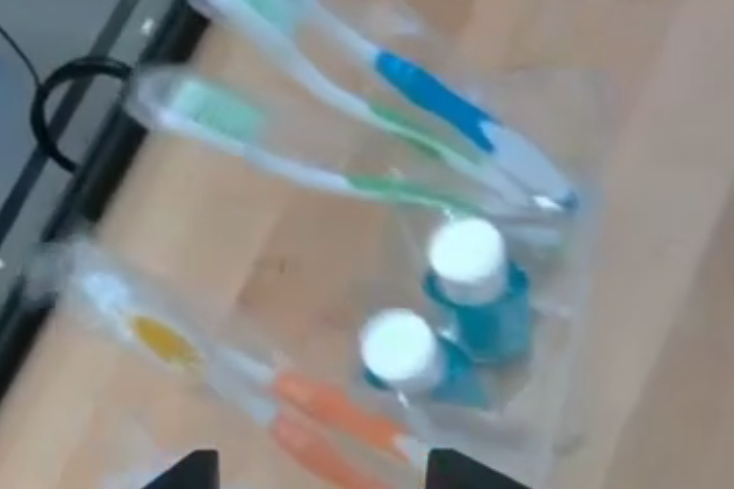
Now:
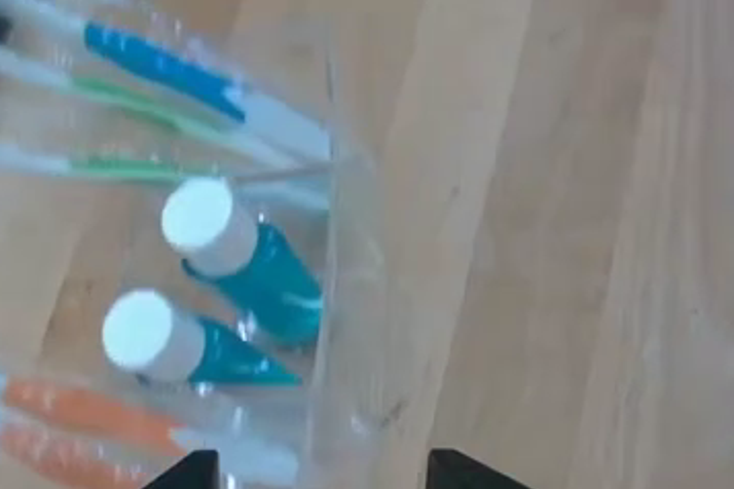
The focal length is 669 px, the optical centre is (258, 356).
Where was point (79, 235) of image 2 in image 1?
[277, 216]
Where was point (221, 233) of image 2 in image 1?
[484, 273]
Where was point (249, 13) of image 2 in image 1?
[478, 25]
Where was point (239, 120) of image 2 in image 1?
[489, 153]
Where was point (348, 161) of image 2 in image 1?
[562, 195]
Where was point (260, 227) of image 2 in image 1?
[511, 267]
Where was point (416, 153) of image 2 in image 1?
[634, 199]
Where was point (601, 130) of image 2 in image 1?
out of view
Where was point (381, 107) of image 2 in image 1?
[604, 147]
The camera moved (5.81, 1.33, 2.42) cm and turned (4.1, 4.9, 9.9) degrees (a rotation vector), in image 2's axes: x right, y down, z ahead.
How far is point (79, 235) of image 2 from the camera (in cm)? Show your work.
Same point in image 1: (277, 216)
Lens distortion: small
Without the rotation = (277, 216) rotated by (-4.1, -4.9, -9.9) degrees = (200, 269)
Disparity in x = 200 - 79 = 121 px
Pixels from centre = 200 - 258 = -58 px
Depth = (focal length * move right - pixels from centre * move ahead) / disparity = (669 * 5.81 - (-58) * 2.42) / 121 = (3886.89 - (-140.36)) / 121 = 4027.25 / 121 = 33.3 cm
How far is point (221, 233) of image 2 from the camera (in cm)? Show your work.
Same point in image 1: (484, 273)
Lens distortion: small
Without the rotation = (484, 273) rotated by (-4.1, -4.9, -9.9) degrees = (408, 291)
Disparity in x = 408 - 221 = 187 px
Pixels from centre = 408 - 258 = 150 px
Depth = (focal length * move right - pixels from centre * move ahead) / disparity = (669 * 5.81 - 150 * 2.42) / 187 = (3886.89 - 363) / 187 = 3523.89 / 187 = 18.8 cm
